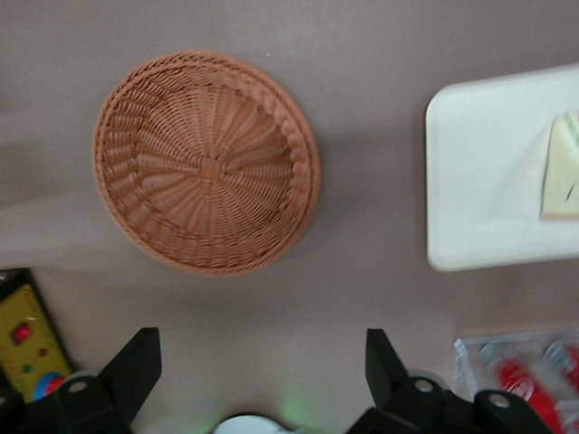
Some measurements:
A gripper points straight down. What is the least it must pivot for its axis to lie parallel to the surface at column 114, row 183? 32°.
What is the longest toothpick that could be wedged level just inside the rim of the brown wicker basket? 10.8 inches.
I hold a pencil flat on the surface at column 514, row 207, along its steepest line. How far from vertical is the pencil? 89°.
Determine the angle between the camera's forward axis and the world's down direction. 22°.
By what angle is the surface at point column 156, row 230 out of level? 56°.
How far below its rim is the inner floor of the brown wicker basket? 1.8 inches.
